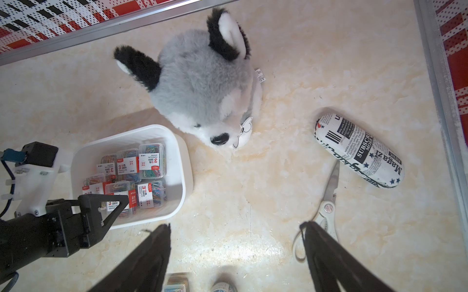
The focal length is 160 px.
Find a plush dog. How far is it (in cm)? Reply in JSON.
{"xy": [200, 82], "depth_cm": 14.3}
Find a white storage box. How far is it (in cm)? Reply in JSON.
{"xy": [83, 159], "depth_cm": 35.0}
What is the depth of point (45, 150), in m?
0.231
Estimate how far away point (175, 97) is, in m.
0.147
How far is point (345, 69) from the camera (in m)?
0.326
